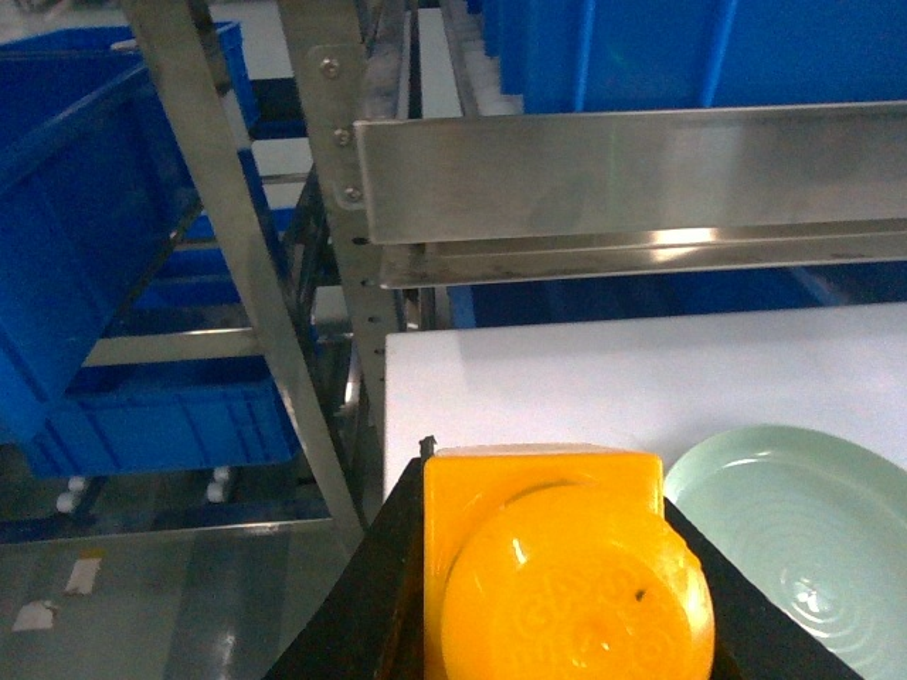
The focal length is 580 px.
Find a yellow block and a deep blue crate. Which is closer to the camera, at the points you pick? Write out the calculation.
Yellow block: pixel (561, 577), depth ≈ 6.2 cm
Deep blue crate: pixel (82, 211), depth ≈ 46.8 cm
Depths: 6.2 < 46.8
Closer: yellow block
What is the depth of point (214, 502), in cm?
90.3
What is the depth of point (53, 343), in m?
0.429
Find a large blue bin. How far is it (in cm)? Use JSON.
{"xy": [187, 414], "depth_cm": 80.6}
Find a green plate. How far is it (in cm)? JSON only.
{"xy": [801, 506], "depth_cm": 33.2}
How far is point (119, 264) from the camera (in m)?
0.533
